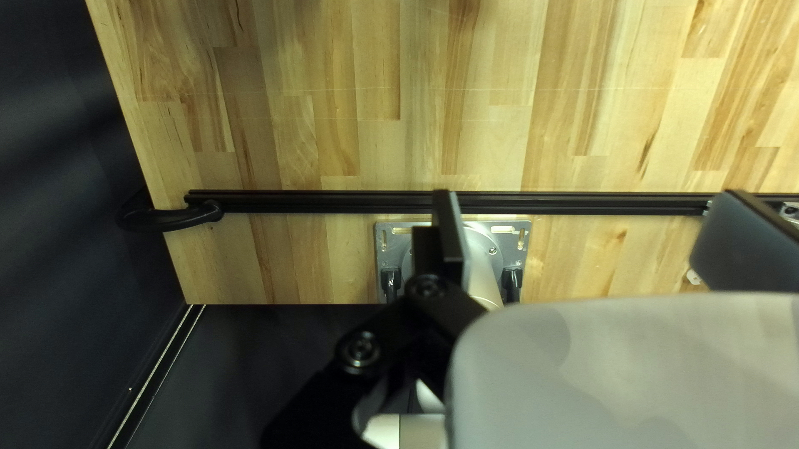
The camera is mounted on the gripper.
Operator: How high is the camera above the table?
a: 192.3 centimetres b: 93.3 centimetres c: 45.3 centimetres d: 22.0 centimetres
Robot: c
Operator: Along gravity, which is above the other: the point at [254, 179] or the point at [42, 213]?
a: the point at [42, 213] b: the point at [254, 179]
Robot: a
